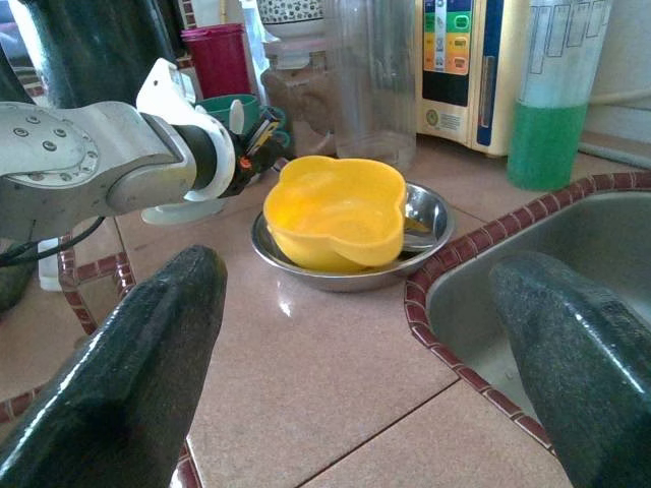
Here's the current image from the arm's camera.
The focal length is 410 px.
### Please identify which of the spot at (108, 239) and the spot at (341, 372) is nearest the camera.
spot at (341, 372)

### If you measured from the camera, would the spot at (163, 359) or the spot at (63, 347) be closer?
spot at (163, 359)

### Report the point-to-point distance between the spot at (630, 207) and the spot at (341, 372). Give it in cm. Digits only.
35.2

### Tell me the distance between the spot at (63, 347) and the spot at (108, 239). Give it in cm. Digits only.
13.7

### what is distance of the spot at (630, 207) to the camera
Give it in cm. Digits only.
40.2

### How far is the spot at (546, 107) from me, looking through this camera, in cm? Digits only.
36.1

